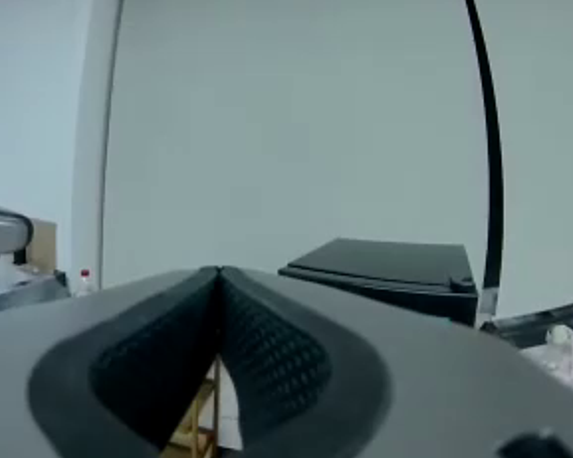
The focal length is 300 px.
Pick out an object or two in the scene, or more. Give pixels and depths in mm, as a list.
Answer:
- fridge [395, 268]: 696 mm

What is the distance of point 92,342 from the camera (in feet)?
0.194

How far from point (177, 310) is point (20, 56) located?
75.05 inches

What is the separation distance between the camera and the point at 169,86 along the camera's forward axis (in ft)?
3.903

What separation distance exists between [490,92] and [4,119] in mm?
2413

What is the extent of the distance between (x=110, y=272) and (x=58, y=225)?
0.354 m

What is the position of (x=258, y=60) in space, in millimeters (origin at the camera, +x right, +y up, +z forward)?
(-100, 716, 1147)

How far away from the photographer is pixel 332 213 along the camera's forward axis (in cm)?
125.3

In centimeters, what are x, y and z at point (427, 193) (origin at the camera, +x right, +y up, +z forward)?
(57.5, 12.0, 122.1)

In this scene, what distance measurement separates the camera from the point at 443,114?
3.795ft

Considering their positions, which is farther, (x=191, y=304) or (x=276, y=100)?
(x=276, y=100)

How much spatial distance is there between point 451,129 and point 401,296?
0.906 metres

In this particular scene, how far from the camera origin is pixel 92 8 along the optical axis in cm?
95.9

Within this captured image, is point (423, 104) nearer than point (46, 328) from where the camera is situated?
No

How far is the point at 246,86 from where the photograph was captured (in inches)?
46.15

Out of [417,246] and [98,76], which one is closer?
[417,246]

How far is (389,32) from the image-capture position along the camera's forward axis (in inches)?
43.25

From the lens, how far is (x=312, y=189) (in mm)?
1239
